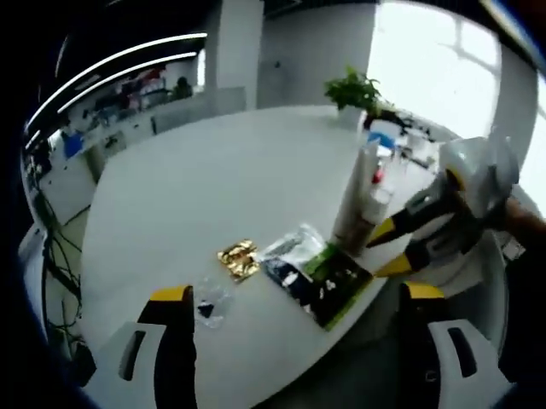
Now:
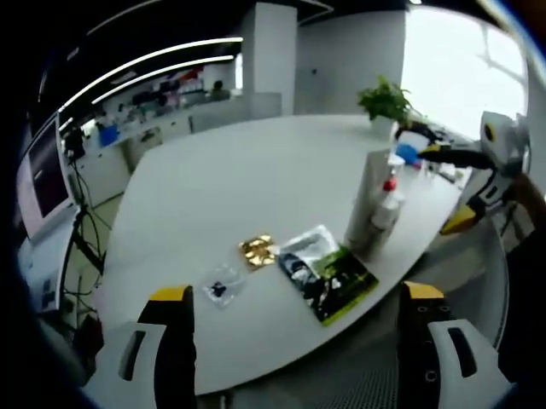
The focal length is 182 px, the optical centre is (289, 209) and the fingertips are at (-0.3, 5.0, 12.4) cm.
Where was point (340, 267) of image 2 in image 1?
[332, 267]
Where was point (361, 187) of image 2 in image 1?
[352, 183]
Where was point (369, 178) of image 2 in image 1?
[360, 173]
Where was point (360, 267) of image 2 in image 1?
[351, 263]
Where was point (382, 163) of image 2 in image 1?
[372, 155]
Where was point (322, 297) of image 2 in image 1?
[318, 301]
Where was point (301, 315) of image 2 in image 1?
[299, 324]
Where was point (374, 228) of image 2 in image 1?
[365, 224]
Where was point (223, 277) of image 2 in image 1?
[208, 293]
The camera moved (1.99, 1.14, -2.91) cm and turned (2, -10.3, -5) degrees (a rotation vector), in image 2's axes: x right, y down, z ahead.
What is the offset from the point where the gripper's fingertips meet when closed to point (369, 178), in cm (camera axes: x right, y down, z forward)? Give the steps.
Match in image 1: (360, 173)
Lens distortion: small
With the camera's turn undone = (360, 173) rotated by (-2, 10.3, 5) degrees = (403, 185)
Disparity in x = 403 - 369 = 34 px
Pixels from centre = 403 - 289 = 114 px
Depth = (focal length × move right - pixels from centre × move ahead) / disparity = (182 × 1.99 - 114 × (-2.91)) / 34 = (362.18 - (-331.74)) / 34 = 693.92 / 34 = 20.4 cm
Right of the camera ≈ 9.8 cm
Down from the camera ≈ -3.8 cm
From the fingertips = (right, down, depth) - fingertips = (9.8, -3.8, 20.4) - (-0.3, 5.0, 12.4) = (10.1, -8.8, 8.0) cm
Would the fingertips close on that exact spot? no
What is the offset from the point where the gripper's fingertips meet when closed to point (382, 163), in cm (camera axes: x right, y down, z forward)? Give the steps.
Match in image 1: (372, 155)
Lens distortion: significant, but it mostly cancels in the depth
With the camera's turn undone = (372, 155) rotated by (-2, 10.3, 5) degrees = (419, 166)
Disparity in x = 419 - 382 = 37 px
Pixels from centre = 419 - 289 = 130 px
Depth = (focal length × move right - pixels from centre × move ahead) / disparity = (182 × 1.99 - 130 × (-2.91)) / 37 = (362.18 - (-378.3)) / 37 = 740.48 / 37 = 20.0 cm
Right of the camera ≈ 11.6 cm
Down from the camera ≈ -5.8 cm
From the fingertips = (right, down, depth) - fingertips = (11.6, -5.8, 20.0) - (-0.3, 5.0, 12.4) = (11.9, -10.8, 7.6) cm
Would the fingertips close on that exact spot? no
